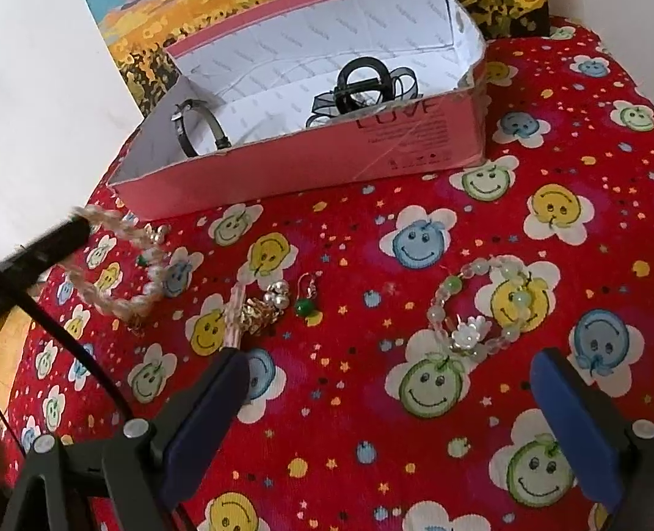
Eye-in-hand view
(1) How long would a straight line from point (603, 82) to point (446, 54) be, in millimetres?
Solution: Roughly 138 millimeters in a straight line.
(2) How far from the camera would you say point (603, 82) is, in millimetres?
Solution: 198 millimeters.
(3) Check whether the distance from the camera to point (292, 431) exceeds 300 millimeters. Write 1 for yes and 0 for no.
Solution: 0
